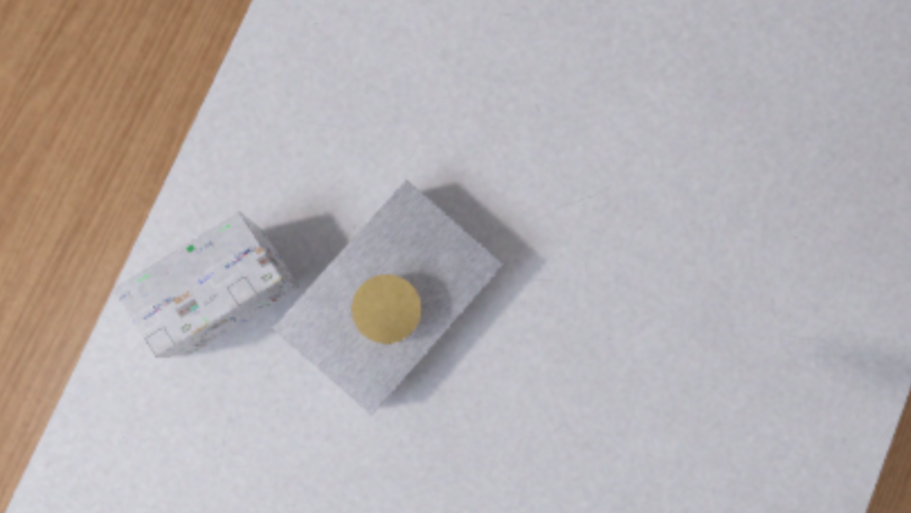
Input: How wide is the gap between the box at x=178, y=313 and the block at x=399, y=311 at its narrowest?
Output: Roughly 12 mm
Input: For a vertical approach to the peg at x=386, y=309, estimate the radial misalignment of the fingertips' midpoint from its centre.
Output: Roughly 78 mm
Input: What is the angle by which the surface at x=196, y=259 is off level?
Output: Roughly 0°
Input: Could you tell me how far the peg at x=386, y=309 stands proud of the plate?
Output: Roughly 23 mm
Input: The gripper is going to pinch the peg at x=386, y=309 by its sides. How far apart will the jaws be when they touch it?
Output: Roughly 43 mm
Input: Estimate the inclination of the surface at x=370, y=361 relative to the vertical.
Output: Roughly 90°
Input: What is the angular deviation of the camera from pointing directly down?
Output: Roughly 9°
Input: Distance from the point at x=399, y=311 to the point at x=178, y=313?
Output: Roughly 134 mm
